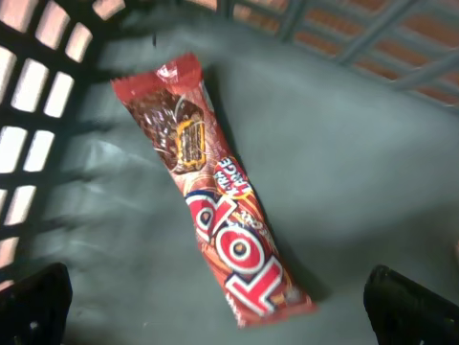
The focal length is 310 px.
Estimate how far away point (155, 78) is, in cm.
17.0
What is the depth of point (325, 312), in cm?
20.6
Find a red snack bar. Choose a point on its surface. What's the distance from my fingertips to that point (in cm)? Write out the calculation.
Where the fingertips would meet: pixel (212, 283), depth ≈ 9.5 cm
Red snack bar: pixel (161, 95), depth ≈ 17.2 cm
Ahead = object depth - fingertip depth = 17.2 - 9.5 = 7.7 cm
Right of the fingertips ≈ -2.9 cm
Down from the fingertips ≈ -7.6 cm
Distance = √(ahead² + right² + down²) = √(7.7² + (-2.9)² + (-7.6)²) = 11.2 cm
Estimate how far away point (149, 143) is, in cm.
20.6
